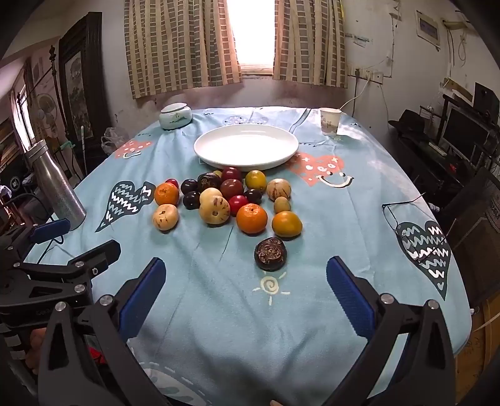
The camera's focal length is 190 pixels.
In a top-to-bottom list of what's in the photo, would the paper cup be placed after the small yellow fruit near <282, 205>? No.
Turning the photo upside down by spinning it 180 degrees, on which side would the paper cup appear, left or right? Left.
If a radar at the camera scanned the scene, which of the paper cup or the dark fruit near <269, 254> would give the longer echo delay? The paper cup.
For the dark fruit near <269, 254> and the paper cup to be equally far from the camera by moving only the paper cup, should the paper cup go away from the camera or toward the camera? Toward the camera.
